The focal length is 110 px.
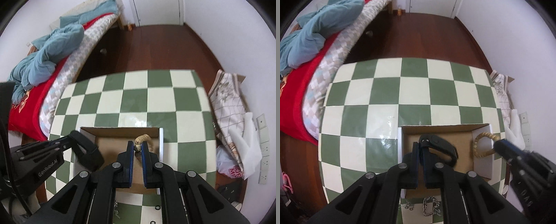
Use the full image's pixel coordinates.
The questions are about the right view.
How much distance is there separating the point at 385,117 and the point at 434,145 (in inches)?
6.28

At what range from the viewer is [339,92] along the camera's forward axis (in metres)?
0.241

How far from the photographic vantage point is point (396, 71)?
276 mm

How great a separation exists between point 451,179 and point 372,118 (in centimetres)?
22.1

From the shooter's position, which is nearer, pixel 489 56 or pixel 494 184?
pixel 494 184

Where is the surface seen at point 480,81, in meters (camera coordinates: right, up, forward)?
(0.213, 0.124, 0.305)

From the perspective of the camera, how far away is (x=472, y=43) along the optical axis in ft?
3.543

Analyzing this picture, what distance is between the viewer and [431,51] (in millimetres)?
932

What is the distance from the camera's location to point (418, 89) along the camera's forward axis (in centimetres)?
26.6

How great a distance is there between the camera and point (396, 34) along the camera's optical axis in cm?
97.7

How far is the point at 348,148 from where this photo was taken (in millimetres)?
207

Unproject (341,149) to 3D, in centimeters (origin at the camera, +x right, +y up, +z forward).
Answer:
(-19.2, -8.1, 20.3)

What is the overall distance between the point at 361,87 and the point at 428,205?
350 mm

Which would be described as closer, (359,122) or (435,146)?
(435,146)

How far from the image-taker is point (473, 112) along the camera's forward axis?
267 millimetres

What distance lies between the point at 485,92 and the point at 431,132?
0.234 meters
